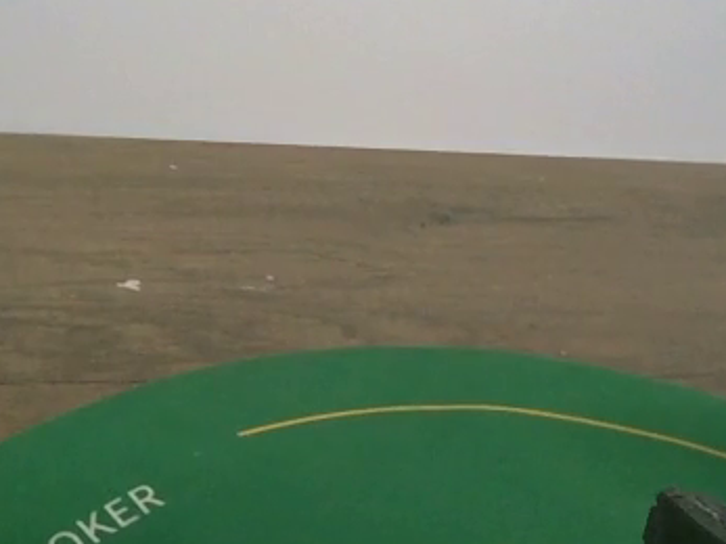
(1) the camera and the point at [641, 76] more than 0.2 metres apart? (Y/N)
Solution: Y
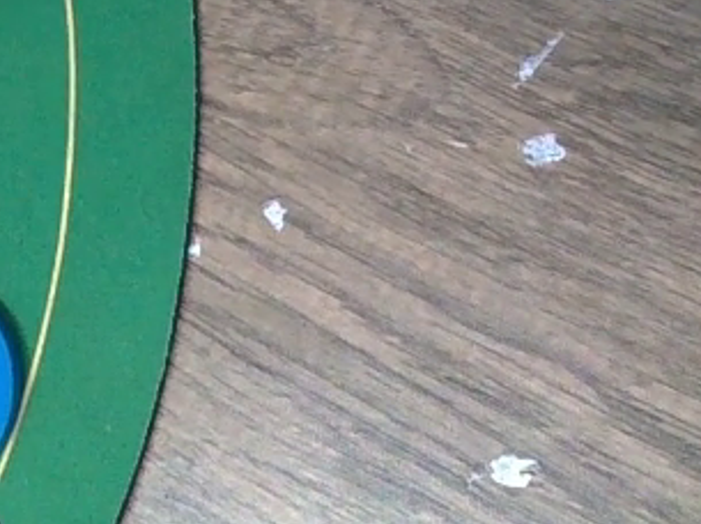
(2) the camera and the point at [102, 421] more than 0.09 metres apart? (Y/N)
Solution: Y
